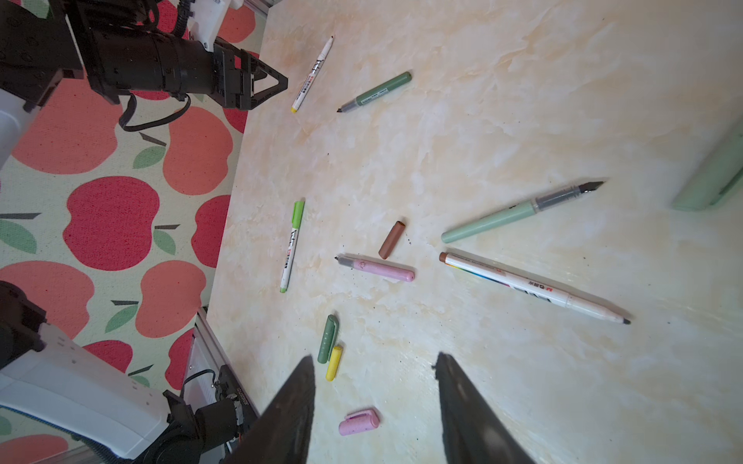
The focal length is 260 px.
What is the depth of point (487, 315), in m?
0.22
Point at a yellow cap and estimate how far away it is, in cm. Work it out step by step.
Pixel: (336, 352)
Opposite edges: (329, 380), (338, 346)
Size in the image = sqrt((338 - 329)**2 + (380 - 346)**2) = 35 px
Real size ~ 4.4 cm
Distance = focal length * real size / size in the image = 260 * 4.4 / 35 = 32.7 cm
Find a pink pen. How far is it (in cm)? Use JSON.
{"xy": [383, 269], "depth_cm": 28.8}
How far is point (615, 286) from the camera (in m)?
0.17
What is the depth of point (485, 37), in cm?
24.6
